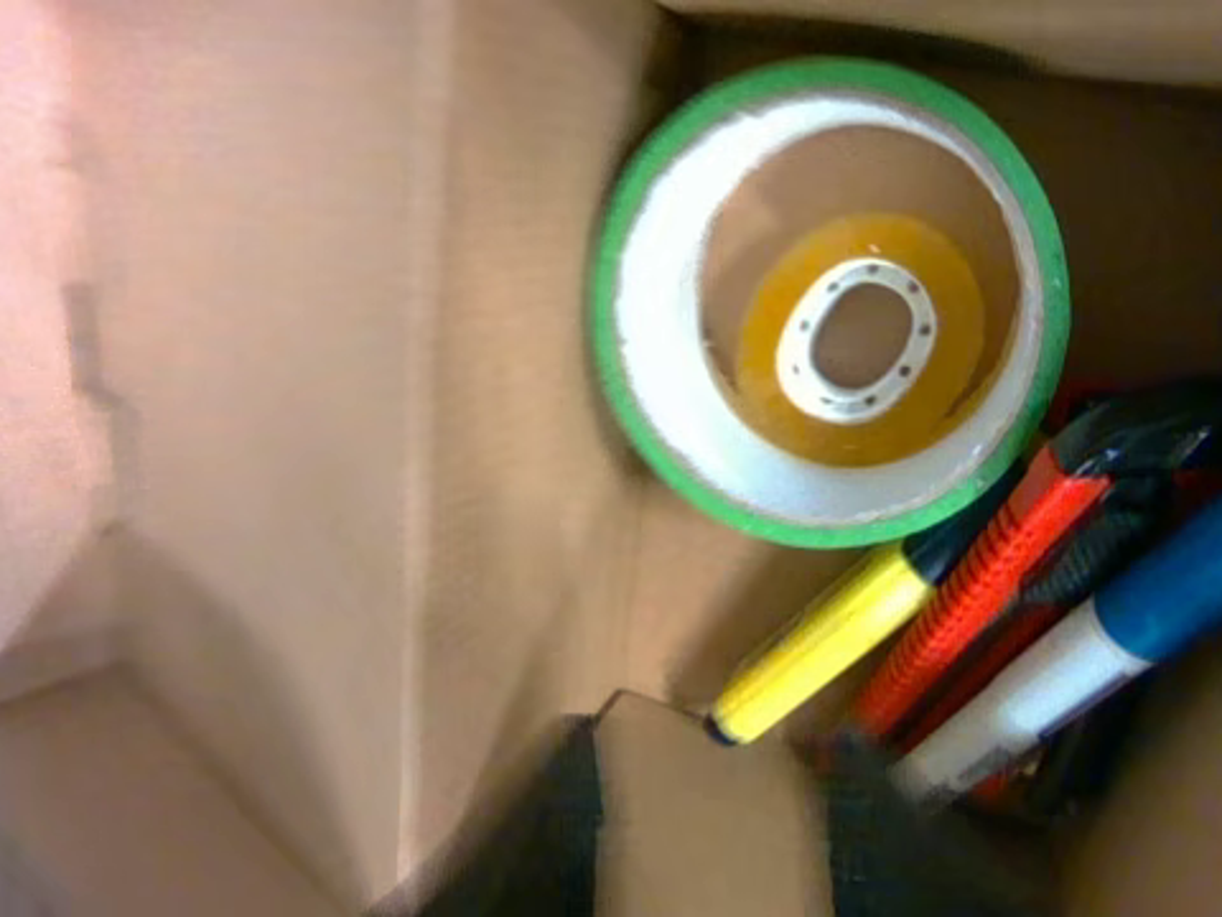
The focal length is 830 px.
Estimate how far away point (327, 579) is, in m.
0.163
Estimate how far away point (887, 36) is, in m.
0.168
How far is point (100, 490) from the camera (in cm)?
21.2
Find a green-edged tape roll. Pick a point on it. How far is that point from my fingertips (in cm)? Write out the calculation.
Where the fingertips would meet: at (716, 753), depth ≈ 9.5 cm
Green-edged tape roll: at (805, 505), depth ≈ 17.5 cm
Forward = object depth - fingertip depth = 17.5 - 9.5 = 8.0 cm
Right of the fingertips ≈ 1.8 cm
Down from the fingertips ≈ -2.4 cm
Straight-line distance = √(forward² + right² + down²) = √(8.0² + 1.8² + (-2.4)²) = 8.5 cm
